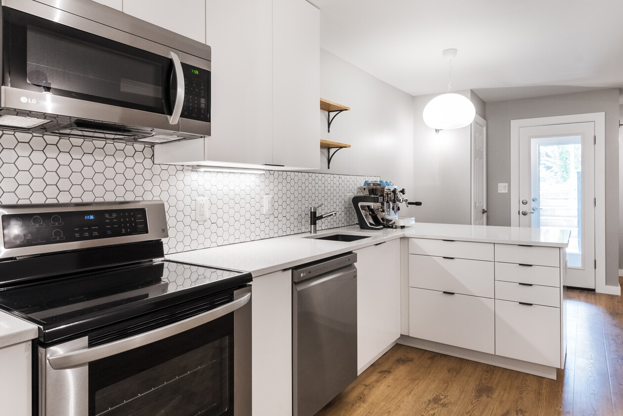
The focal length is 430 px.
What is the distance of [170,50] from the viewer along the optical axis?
163cm

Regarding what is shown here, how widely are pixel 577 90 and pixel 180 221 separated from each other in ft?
15.9

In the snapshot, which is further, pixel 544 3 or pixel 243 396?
pixel 544 3

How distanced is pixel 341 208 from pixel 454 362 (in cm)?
148

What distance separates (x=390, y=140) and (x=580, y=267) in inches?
110

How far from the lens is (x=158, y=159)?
1973 millimetres

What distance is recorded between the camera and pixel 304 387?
6.74ft

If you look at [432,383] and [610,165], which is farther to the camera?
[610,165]

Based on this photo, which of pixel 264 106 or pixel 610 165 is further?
pixel 610 165

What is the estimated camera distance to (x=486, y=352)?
2906mm

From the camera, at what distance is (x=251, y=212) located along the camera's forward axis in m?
2.62

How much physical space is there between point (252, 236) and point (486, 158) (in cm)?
398

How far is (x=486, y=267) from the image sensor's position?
2864 millimetres

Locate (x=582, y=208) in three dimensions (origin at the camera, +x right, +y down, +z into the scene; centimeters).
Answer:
(317, 0, 491)

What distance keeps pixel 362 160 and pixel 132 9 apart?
266cm

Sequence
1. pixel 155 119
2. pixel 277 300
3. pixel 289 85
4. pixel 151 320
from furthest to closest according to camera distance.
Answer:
pixel 289 85 > pixel 277 300 > pixel 155 119 > pixel 151 320

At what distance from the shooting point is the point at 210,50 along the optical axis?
71.8 inches

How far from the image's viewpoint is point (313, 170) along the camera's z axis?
302cm

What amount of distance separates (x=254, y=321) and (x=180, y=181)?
2.65 ft

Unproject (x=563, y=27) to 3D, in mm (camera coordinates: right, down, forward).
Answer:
(1752, -1253, 2880)

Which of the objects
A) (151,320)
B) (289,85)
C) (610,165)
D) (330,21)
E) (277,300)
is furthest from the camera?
(610,165)

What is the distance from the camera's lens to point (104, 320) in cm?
114

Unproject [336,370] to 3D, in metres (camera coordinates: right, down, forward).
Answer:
(0.14, 0.87, 2.30)
